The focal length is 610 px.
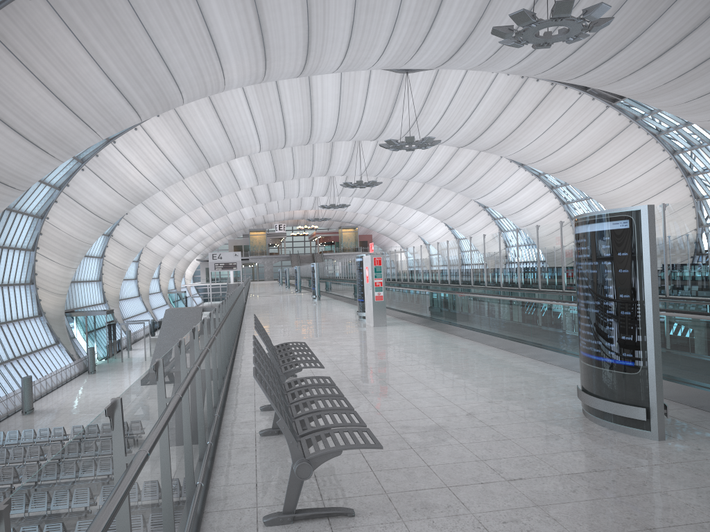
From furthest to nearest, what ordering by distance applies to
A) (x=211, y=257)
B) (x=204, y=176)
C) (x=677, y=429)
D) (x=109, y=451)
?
(x=204, y=176)
(x=211, y=257)
(x=677, y=429)
(x=109, y=451)

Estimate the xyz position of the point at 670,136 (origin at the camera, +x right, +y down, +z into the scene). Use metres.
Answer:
(22.65, -9.27, 44.10)

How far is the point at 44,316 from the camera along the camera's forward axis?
42.5 meters

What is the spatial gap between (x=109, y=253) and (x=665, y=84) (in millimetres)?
49078

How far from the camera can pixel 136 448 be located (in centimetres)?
243

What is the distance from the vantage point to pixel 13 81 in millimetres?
22315

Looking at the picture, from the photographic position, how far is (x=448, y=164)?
63.6 metres

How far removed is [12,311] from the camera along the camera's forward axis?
3791 cm

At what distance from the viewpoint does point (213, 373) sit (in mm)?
6809

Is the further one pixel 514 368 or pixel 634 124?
pixel 634 124

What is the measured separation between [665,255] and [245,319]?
13907mm

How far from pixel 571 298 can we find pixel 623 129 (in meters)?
38.9

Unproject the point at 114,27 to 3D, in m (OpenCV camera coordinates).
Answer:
(-8.76, -8.71, 22.42)

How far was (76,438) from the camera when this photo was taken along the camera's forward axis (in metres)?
1.64

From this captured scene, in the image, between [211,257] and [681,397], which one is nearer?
[681,397]

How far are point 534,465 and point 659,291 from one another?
215 inches

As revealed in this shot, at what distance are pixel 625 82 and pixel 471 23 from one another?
10.8 metres

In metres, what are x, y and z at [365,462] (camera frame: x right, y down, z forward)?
(0.08, 1.49, 4.66)

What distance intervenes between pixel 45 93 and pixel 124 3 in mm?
4788

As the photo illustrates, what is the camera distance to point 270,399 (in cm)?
343

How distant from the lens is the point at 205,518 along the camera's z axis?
12.2ft

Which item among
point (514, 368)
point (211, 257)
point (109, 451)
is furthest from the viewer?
point (211, 257)

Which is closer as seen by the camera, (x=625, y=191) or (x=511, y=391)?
(x=511, y=391)
